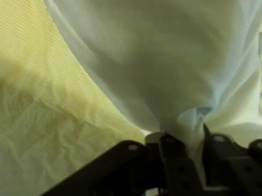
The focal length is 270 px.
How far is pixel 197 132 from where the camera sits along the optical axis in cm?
13.5

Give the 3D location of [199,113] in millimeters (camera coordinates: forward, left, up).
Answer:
(132, -34, -8)

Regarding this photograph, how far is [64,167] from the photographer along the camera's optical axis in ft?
3.226

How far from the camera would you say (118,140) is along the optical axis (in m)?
0.987

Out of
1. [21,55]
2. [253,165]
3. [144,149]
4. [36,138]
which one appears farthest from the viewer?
[36,138]

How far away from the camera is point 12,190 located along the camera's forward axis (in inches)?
39.16

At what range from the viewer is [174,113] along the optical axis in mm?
131

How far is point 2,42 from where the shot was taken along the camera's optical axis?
2.345 ft

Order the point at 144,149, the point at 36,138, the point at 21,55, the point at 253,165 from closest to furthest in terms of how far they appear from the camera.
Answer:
the point at 253,165 → the point at 144,149 → the point at 21,55 → the point at 36,138

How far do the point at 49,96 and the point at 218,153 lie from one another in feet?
2.507

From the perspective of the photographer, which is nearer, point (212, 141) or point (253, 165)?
point (253, 165)

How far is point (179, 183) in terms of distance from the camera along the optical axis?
3.55 inches

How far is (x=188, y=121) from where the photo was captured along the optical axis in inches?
5.15

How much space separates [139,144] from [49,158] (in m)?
0.891

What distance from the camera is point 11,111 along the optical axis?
823 mm

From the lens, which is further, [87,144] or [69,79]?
[87,144]

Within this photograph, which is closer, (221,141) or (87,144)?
(221,141)

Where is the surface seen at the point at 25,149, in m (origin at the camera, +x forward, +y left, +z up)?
(0.903, 0.353, -0.172)

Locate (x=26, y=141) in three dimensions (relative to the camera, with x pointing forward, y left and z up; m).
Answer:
(0.887, 0.345, -0.145)

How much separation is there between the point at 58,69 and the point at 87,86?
103 mm

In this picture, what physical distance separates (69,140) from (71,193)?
85.9cm

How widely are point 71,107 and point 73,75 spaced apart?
115mm

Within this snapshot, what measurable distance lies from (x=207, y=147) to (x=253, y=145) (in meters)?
0.020
